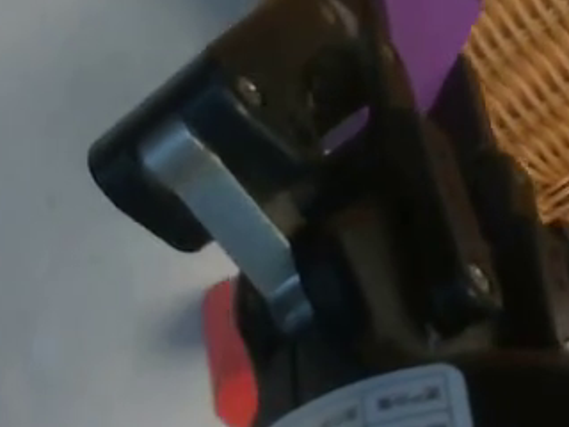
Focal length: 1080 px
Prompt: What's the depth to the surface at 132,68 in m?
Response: 0.380 m

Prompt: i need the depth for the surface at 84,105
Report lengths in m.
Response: 0.384 m

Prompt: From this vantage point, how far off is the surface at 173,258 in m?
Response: 0.421 m

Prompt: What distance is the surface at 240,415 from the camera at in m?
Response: 0.389 m

